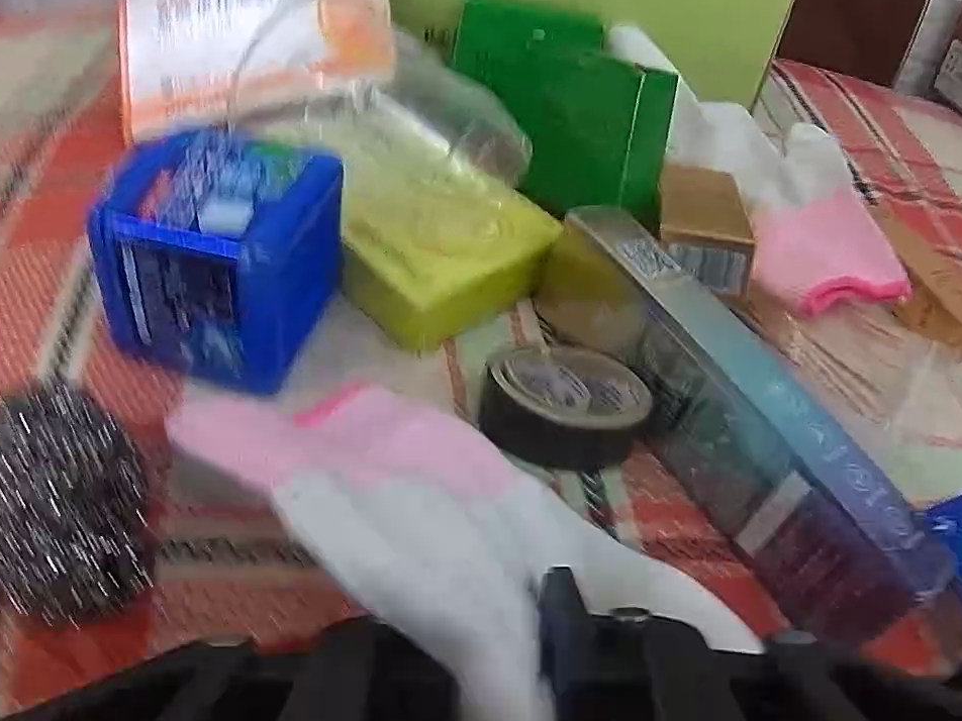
How far are the blue cube box seen at (215,255) and the black tape roll seen at (566,397) from each other? Measure in centimetres. Tell me briefly. -> Around 9.5 cm, point to point.
How wide does the black tape roll seen at (566,397) measure? Measure in centimetres. Tell me briefly. -> Approximately 4.5 cm.
What is the direct line distance between the steel scourer seen at (54,508) and the pink cuff seen at (410,446)? Measure in centimetres. Tell me briefly. -> 7.8 cm
Give me the range from the camera to the blue cube box seen at (215,255). Measure in centimetres. Tell me briefly. -> That's 16.3 cm.
Is the steel scourer seen at (54,508) or is the pink cuff seen at (410,446) the farther one from the camera? Tell me briefly. -> It would be the pink cuff.
